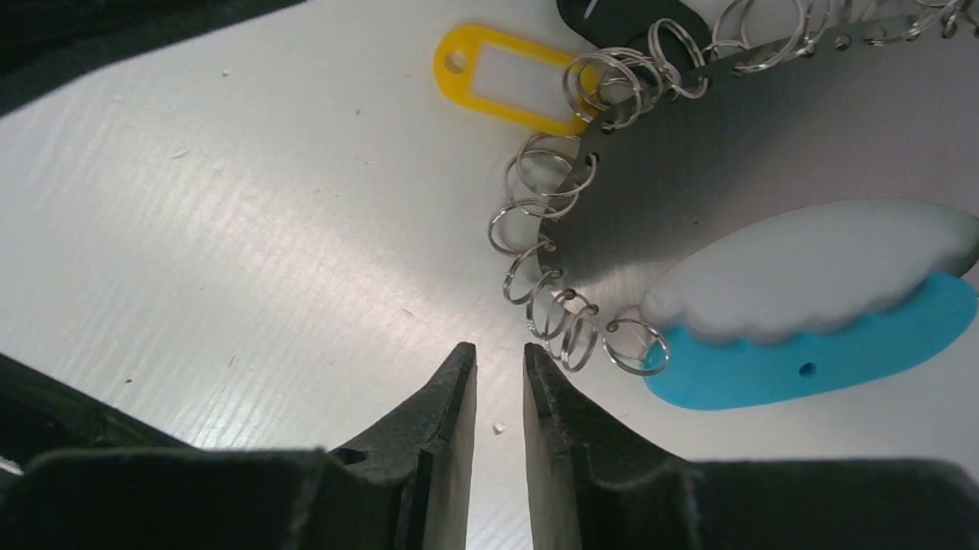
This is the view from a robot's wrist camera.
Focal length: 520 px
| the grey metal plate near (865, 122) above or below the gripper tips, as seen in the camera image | above |
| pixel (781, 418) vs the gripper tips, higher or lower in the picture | lower |
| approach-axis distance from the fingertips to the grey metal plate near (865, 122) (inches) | 2 |
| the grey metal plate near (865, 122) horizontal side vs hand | right |
